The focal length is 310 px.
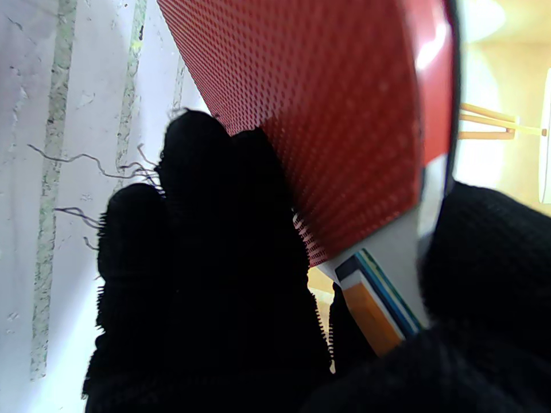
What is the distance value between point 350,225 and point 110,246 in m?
0.066

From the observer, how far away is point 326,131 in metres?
0.073

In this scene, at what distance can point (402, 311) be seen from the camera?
0.255ft

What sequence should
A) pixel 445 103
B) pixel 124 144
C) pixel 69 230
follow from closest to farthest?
pixel 445 103 → pixel 69 230 → pixel 124 144

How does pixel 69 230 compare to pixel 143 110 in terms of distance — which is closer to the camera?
pixel 69 230

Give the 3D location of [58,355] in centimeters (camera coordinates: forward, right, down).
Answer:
(18.0, -12.0, 8.3)

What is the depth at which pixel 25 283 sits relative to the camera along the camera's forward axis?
0.505ft

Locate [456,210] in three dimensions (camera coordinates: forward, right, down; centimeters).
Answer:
(6.2, 3.7, 0.1)

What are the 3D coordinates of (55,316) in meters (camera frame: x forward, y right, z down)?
(0.173, -0.117, 0.059)

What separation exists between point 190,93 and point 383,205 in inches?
8.80

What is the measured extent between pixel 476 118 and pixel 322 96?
536 millimetres

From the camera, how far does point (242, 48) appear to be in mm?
94

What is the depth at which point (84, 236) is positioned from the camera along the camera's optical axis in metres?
0.180

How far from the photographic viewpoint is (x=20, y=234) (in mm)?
147

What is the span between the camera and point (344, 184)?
0.076 meters

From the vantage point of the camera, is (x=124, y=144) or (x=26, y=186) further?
(x=124, y=144)

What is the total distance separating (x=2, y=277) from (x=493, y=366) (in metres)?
0.182

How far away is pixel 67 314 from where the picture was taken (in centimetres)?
18.0

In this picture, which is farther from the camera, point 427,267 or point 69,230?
point 69,230

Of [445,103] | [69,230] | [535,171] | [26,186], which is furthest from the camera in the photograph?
[535,171]

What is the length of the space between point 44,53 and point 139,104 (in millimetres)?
62

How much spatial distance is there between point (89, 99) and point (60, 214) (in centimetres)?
6.1

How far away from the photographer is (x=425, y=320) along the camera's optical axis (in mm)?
72
